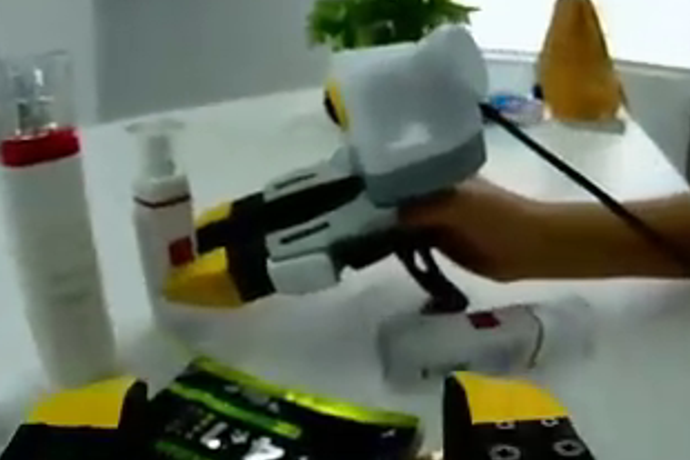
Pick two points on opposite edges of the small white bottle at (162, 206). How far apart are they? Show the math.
True size: about 9.0 cm
Edges: (158, 122), (166, 277)
Size in pixels = sqrt((166 - 158)^2 + (277 - 122)^2) = 155 px
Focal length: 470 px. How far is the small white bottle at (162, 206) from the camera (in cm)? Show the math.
Depth = focal length * true size / size in pixels = 470 * 9.0 / 155 = 27.3 cm
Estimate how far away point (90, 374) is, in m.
0.221
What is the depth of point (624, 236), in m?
0.235
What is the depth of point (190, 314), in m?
0.291
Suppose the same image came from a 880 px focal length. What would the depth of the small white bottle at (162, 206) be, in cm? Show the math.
Depth = focal length * true size / size in pixels = 880 * 9.0 / 155 = 51.1 cm
